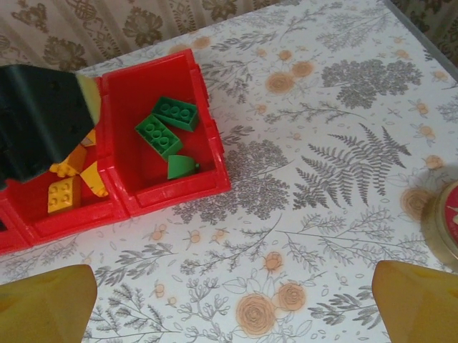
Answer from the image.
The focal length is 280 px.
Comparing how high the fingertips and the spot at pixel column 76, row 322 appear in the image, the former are higher.
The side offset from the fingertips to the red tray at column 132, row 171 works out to 11.7 cm left.
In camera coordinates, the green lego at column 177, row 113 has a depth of 38.0 cm.
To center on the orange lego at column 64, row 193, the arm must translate left.
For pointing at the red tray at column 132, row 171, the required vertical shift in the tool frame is down.
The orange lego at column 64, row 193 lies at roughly 35.2 cm from the camera.
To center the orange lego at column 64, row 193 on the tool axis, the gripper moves 21.0 cm left and 10.2 cm down.
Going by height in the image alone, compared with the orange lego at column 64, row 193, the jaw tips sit lower.
